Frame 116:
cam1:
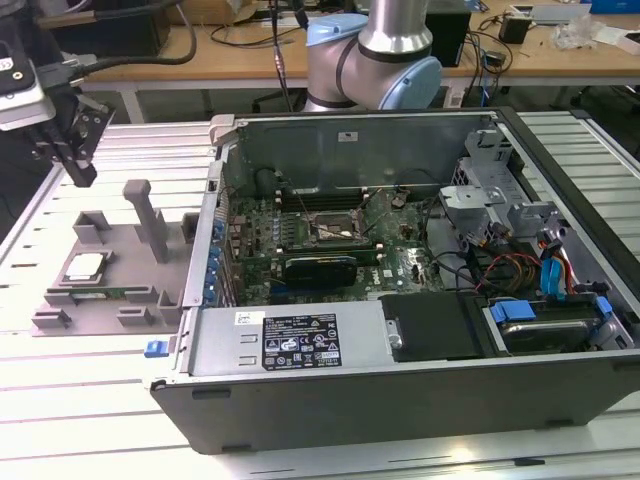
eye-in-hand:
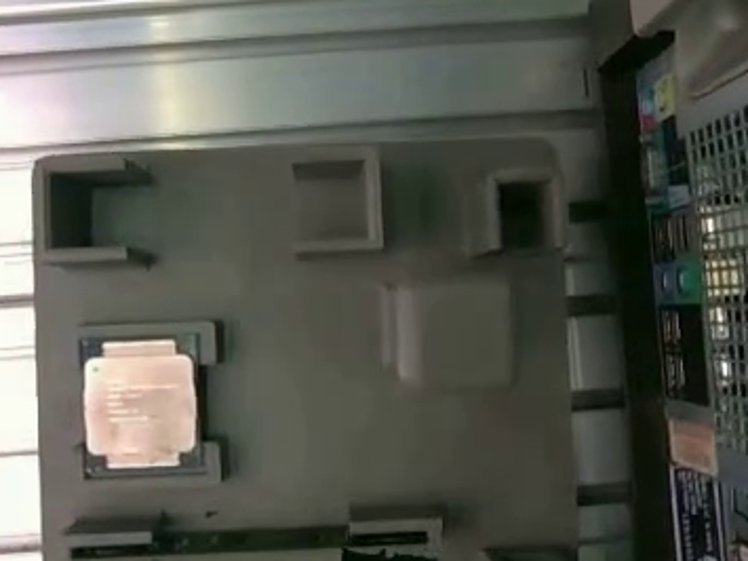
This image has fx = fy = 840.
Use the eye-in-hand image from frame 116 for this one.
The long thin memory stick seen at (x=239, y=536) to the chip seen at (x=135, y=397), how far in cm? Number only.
7.0
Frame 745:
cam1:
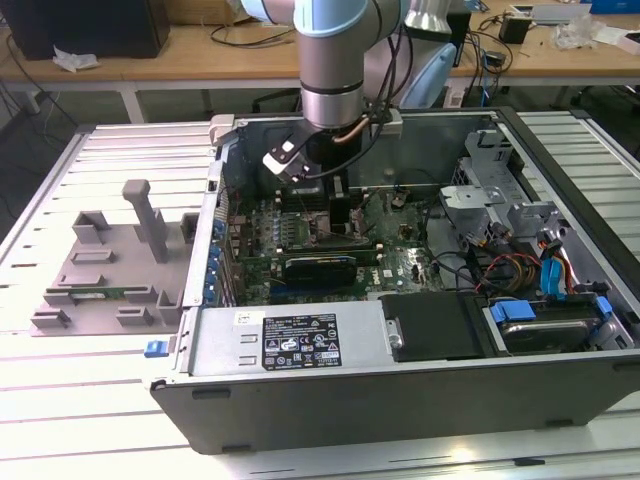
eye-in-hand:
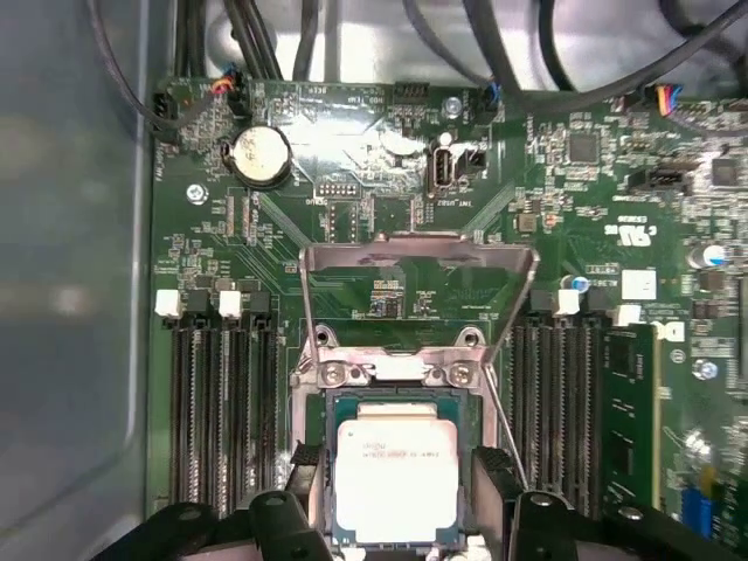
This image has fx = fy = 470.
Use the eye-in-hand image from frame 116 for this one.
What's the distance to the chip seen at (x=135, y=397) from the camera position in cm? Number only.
32.4
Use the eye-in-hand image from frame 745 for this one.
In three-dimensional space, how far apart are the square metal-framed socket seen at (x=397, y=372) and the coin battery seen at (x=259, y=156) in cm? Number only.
9.3
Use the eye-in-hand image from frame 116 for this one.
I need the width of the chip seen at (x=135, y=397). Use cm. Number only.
4.4
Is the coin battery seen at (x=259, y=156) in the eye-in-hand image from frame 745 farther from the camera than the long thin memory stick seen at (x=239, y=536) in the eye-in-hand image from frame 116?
nope
